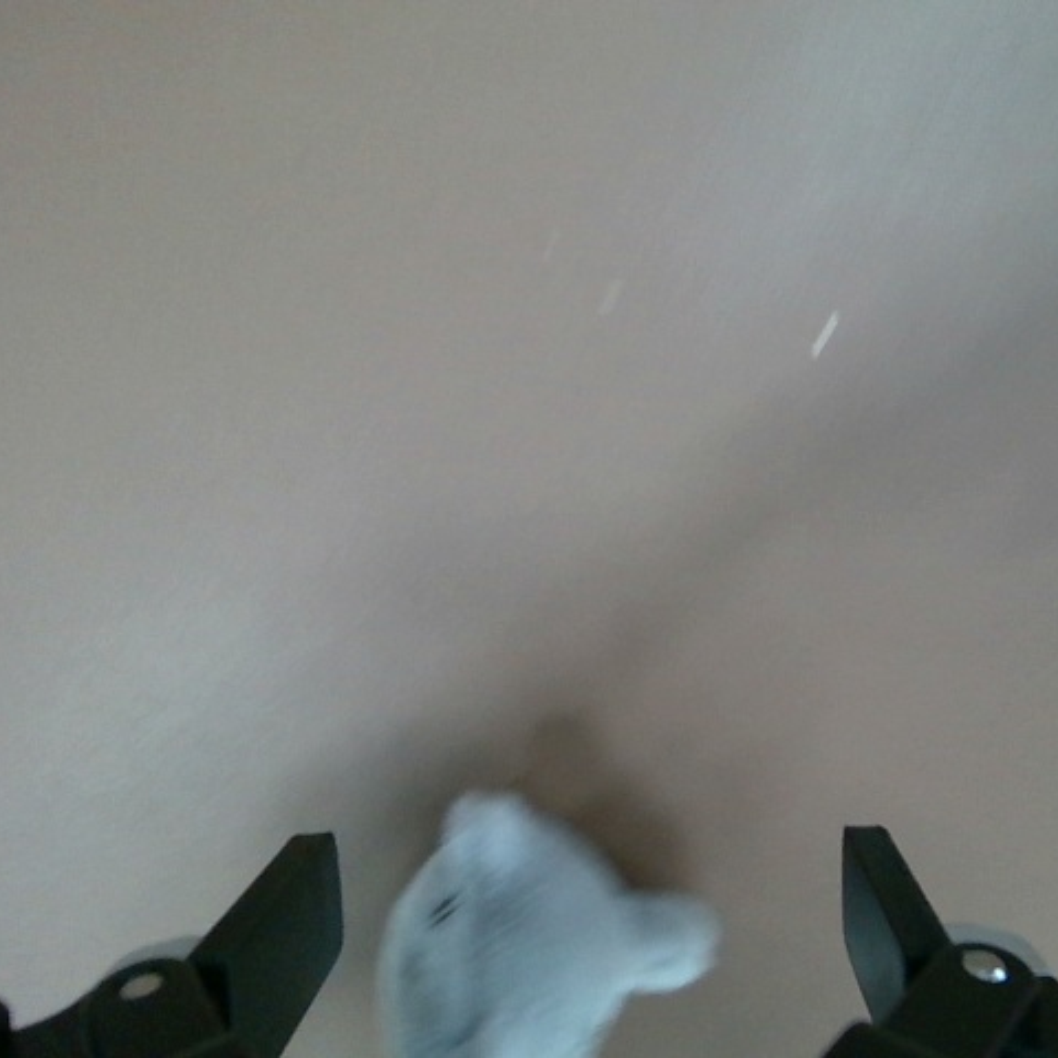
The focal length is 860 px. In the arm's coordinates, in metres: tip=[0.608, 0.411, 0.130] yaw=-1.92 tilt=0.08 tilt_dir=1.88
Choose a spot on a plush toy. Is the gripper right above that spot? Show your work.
Plush toy: at (519, 942)
Where the gripper would land: (637, 646)
Gap right in the picture ~ -0.032 m
Gap up in the picture ~ -0.072 m
Picture right, in the arm's axes = (cos(yaw), sin(yaw)) = (cos(-1.92), sin(-1.92)) = (-0.342, -0.940)
Picture up, in the arm's axes = (-sin(yaw), cos(yaw)) = (0.940, -0.342)
Move = gap right * picture right + gap up * picture up = -0.032 * (-0.342, -0.940) + (-0.072) * (0.940, -0.342) = (-0.057, 0.055) m
Goal = tip + move = (0.608, 0.411) + (-0.057, 0.055) = (0.551, 0.466) m
Length of the move = sqrt((-0.057)**2 + 0.055**2) = 0.079 m
Lined up (within 0.02 m)? 0.079 >= 0.02, so no
